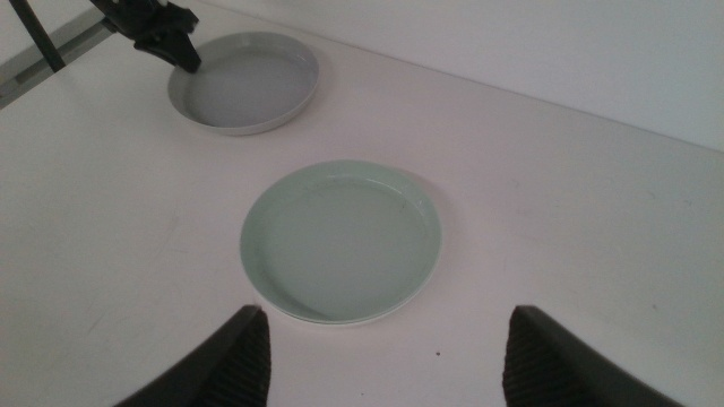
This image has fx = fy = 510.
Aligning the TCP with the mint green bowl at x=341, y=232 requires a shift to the left.
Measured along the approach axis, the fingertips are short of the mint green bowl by 36.5 centimetres.
